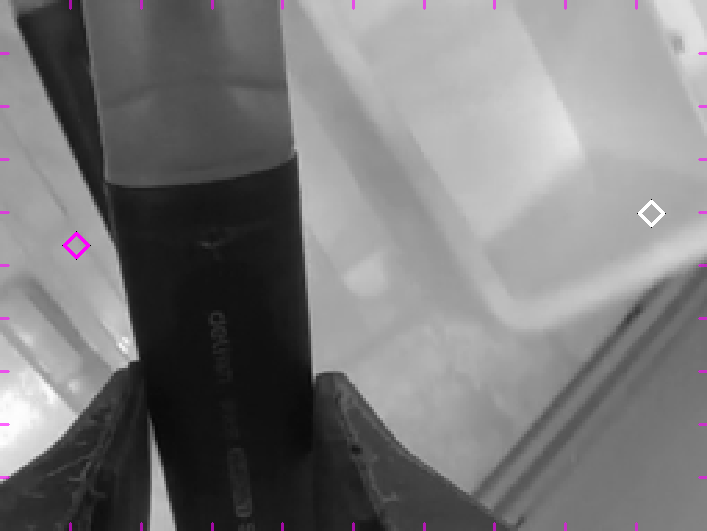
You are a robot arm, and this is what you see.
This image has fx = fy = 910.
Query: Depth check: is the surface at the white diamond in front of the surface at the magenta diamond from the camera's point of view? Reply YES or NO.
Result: YES
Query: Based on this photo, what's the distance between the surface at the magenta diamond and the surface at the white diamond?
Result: 26.1 centimetres
